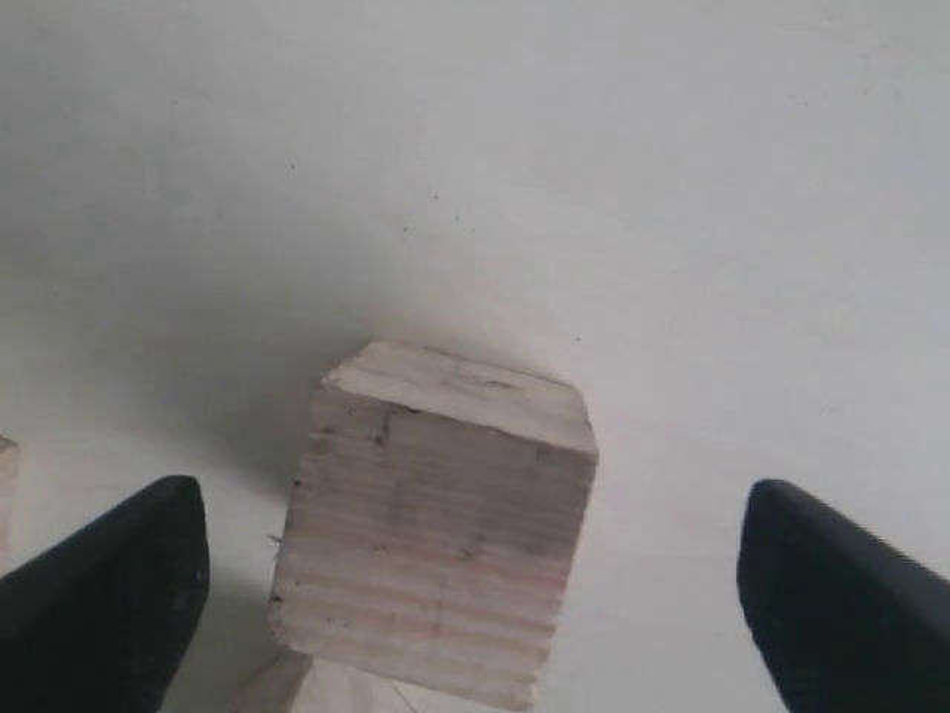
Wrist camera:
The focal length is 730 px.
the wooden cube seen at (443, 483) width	5 cm
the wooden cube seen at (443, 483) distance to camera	12 cm
